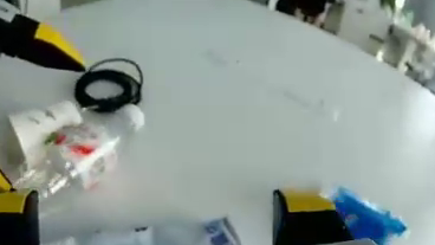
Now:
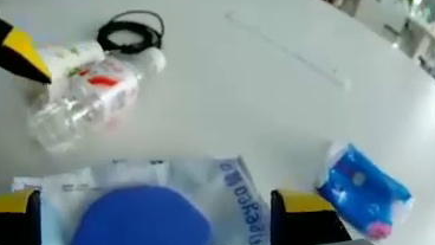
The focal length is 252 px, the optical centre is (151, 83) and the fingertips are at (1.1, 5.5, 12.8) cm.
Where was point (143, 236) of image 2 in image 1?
out of view
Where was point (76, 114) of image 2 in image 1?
[54, 185]
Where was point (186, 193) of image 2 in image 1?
out of view
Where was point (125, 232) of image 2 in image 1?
out of view
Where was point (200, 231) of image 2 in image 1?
out of view
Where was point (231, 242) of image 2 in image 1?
out of view
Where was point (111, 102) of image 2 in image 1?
[89, 170]
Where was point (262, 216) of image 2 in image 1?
out of view
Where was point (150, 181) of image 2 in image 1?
out of view
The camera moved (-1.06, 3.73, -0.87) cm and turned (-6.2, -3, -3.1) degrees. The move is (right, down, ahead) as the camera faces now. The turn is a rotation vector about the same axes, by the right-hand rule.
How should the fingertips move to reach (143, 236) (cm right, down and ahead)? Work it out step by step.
Match in image 1: out of view, so can't triangulate
Depth by eye ≈ 17.0 cm
Right of the camera ≈ -0.6 cm
Down from the camera ≈ 11.9 cm
From the fingertips = (right, down, depth) - fingertips = (-0.6, 11.9, 17.0) - (1.1, 5.5, 12.8) = (-1.7, 6.4, 4.2) cm
Would closing now pinch that exact spot? no
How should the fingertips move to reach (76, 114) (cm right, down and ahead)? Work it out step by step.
Match in image 1: (54, 185)
Lens distortion: too large to triangulate
Depth by eye ≈ 22.6 cm
Right of the camera ≈ -7.0 cm
Down from the camera ≈ 2.8 cm
From the fingertips = (right, down, depth) - fingertips = (-7.0, 2.8, 22.6) - (1.1, 5.5, 12.8) = (-8.1, -2.7, 9.8) cm
Would closing now pinch that exact spot? no
